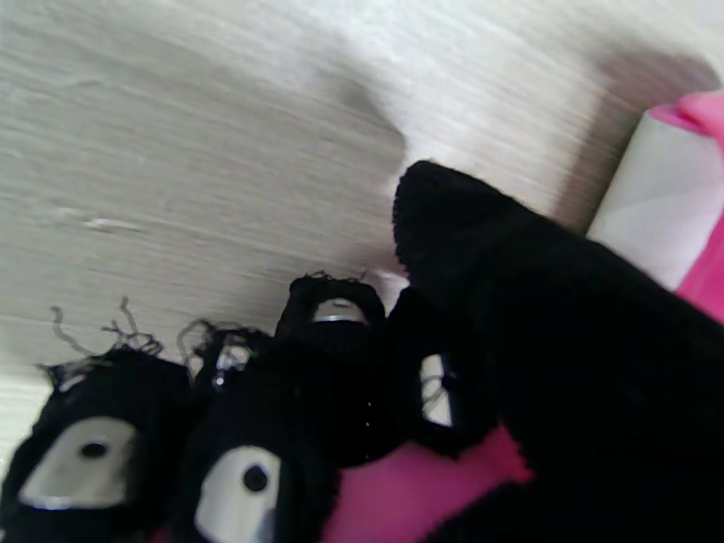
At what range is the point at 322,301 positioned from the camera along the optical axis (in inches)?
3.95

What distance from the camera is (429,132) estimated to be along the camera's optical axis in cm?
10.0

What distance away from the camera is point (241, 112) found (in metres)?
0.083

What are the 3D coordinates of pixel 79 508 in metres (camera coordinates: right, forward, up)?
(-0.044, 0.058, -0.037)

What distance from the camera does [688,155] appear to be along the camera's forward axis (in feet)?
0.353

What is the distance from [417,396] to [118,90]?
0.082 meters

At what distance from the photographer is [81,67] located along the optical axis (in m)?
0.069

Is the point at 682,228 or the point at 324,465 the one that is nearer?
the point at 324,465

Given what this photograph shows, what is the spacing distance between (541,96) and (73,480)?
12.5 centimetres

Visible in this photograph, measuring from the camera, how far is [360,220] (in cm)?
10.7

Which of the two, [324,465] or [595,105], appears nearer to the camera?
[324,465]

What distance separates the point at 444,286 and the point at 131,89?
70 millimetres

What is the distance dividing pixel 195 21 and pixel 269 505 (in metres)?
0.083

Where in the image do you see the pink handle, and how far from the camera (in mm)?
(404, 490), 71 mm

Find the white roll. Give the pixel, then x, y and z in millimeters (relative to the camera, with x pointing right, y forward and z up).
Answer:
(648,210), at (74, 116, 16)

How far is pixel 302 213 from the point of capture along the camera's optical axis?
10.0 cm

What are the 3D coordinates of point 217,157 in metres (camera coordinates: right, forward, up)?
(-0.031, 0.086, 0.025)

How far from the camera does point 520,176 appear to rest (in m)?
0.116
